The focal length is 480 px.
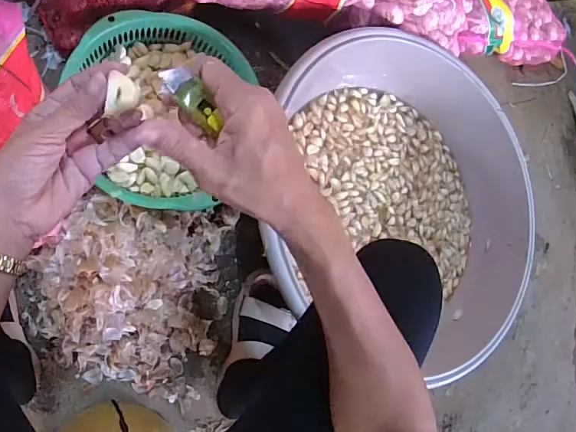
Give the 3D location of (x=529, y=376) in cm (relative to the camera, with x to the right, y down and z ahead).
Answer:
(67.6, 36.3, 109.0)

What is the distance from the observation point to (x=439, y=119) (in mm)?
953

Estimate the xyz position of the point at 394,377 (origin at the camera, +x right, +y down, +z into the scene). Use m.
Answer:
(0.086, 0.113, 0.336)

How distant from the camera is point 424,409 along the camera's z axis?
0.34m

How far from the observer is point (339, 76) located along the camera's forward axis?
0.88 metres

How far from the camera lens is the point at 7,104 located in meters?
0.44

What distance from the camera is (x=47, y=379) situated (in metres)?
0.68

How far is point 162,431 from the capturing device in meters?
0.70

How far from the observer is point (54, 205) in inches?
11.63

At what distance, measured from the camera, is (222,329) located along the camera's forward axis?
0.80m

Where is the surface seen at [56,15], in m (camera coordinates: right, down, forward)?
(-0.355, -0.357, 0.686)

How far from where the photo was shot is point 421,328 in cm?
41.6
